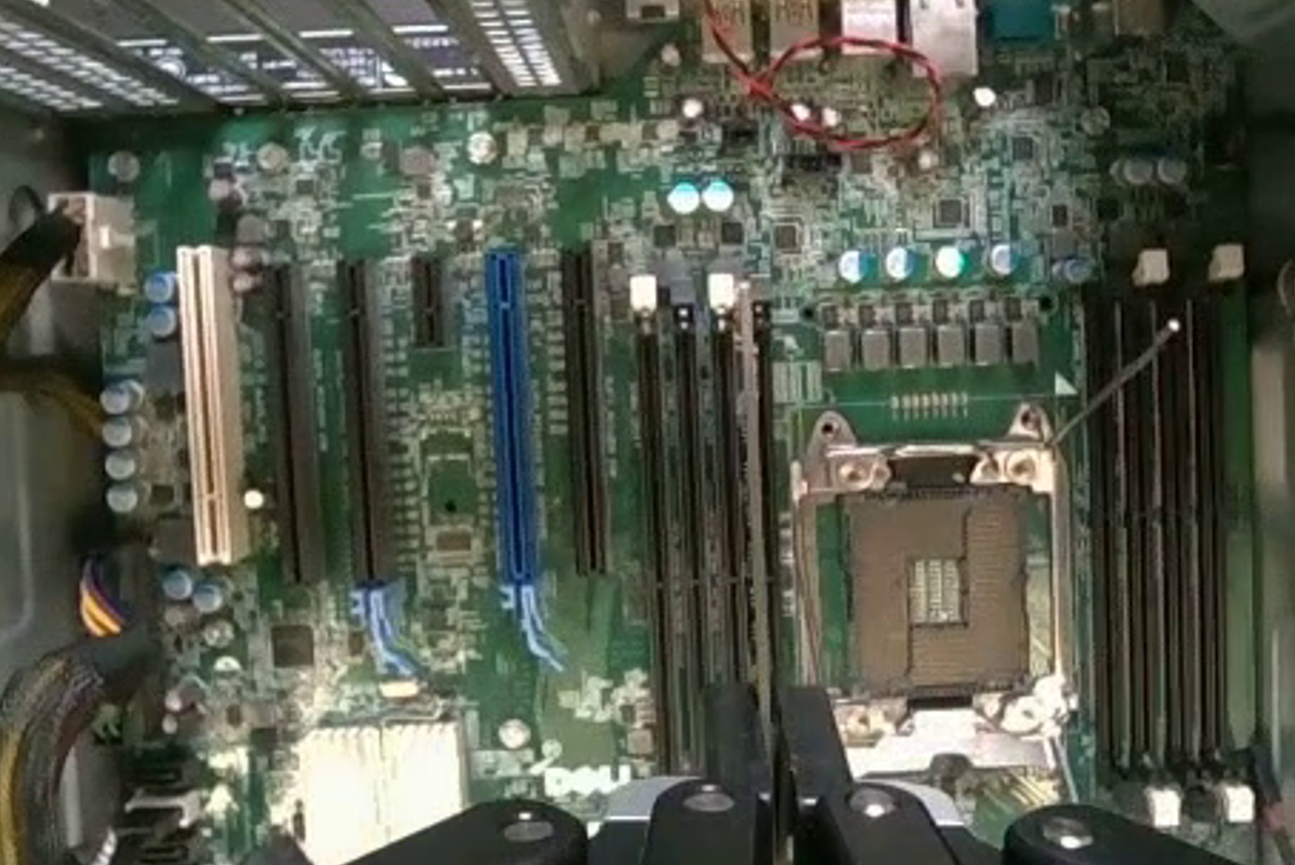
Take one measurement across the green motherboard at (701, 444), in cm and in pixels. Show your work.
Actual size: about 31.9 cm
Edge pixels: (111, 470), (1245, 421)
Apparent size = sqrt((1245 - 111)^2 + (470 - 421)^2) = 1135 px
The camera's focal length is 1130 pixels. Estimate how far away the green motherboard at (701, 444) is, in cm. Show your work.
Depth = focal length * actual size / apparent size = 1130 * 31.9 / 1135 = 31.8 cm
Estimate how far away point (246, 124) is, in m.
0.32
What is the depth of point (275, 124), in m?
0.32
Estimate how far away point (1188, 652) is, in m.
0.32
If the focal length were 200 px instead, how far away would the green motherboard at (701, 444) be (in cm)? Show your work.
Depth = focal length * actual size / apparent size = 200 * 31.9 / 1135 = 5.6 cm
